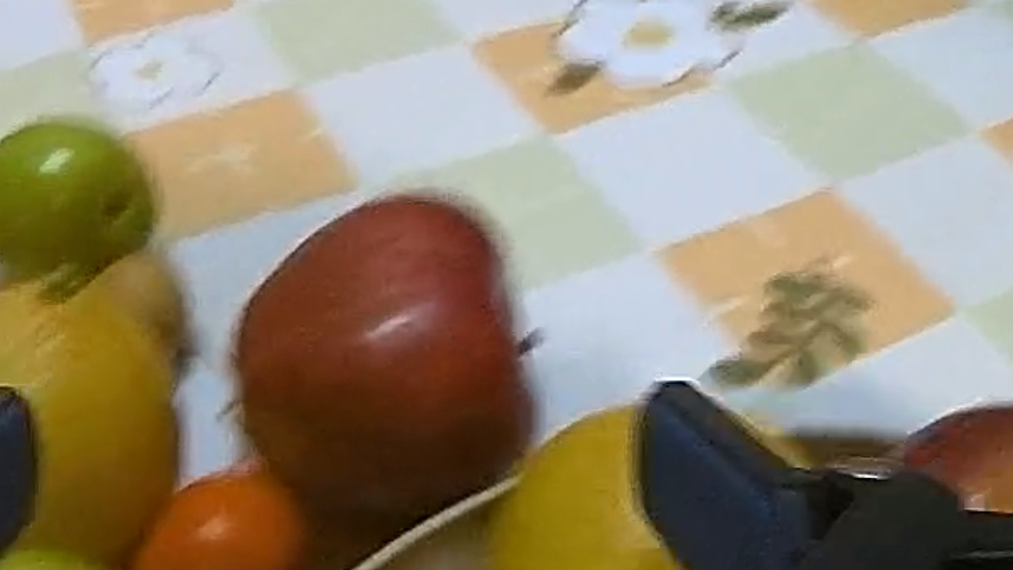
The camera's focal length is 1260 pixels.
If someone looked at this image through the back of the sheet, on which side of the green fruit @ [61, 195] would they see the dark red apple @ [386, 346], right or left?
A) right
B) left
B) left

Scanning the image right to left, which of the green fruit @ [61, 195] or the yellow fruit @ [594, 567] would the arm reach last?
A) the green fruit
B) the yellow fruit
A) the green fruit

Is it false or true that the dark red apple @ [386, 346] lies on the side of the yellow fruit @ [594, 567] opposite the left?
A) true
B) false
B) false

